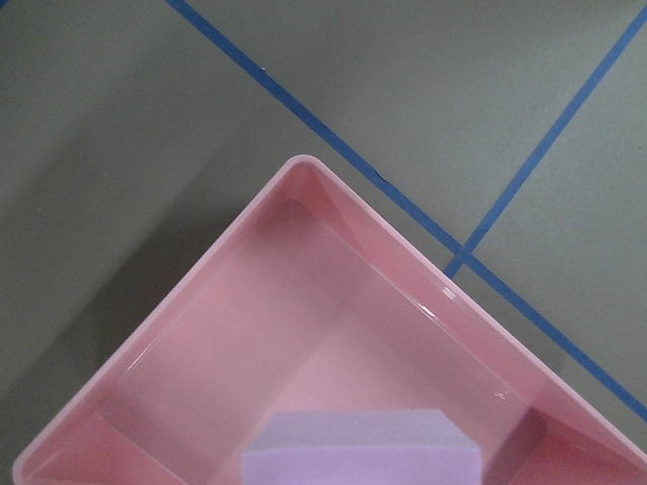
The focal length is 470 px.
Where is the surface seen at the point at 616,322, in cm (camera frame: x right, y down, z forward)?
(26.4, 7.1, 42.1)

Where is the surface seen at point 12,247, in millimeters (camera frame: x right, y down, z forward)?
(-231, 2, 348)

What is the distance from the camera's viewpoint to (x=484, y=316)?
0.964ft

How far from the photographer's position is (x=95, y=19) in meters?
0.359

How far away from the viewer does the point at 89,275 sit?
0.355 meters

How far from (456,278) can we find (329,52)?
0.217 metres

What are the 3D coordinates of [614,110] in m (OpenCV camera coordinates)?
(0.264, -0.122, 0.425)

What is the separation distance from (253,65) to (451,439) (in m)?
0.328

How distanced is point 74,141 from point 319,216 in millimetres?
195

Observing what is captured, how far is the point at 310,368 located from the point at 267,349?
3.8 centimetres

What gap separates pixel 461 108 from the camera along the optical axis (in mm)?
403

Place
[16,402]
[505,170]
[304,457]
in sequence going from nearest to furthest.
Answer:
[304,457], [16,402], [505,170]

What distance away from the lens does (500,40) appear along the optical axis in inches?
16.12

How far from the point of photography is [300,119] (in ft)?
1.251

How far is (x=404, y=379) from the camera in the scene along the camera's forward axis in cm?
38.7

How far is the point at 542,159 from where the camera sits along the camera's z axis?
41.3cm

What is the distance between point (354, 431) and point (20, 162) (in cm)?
33.7

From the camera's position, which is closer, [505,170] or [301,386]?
[301,386]

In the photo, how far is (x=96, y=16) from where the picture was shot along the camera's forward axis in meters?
0.360

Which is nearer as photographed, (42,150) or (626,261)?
(42,150)

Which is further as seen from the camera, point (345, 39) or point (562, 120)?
point (562, 120)

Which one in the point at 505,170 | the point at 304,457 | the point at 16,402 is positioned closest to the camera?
the point at 304,457

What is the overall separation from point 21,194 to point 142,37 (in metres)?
0.150
